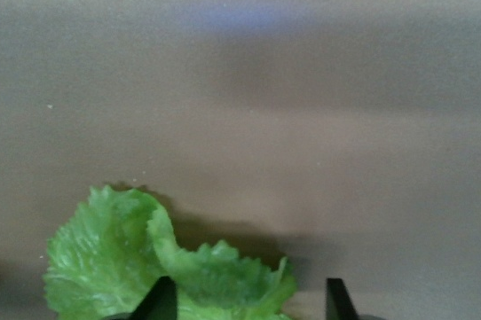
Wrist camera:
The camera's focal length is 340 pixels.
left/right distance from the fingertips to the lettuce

left by 2.3in

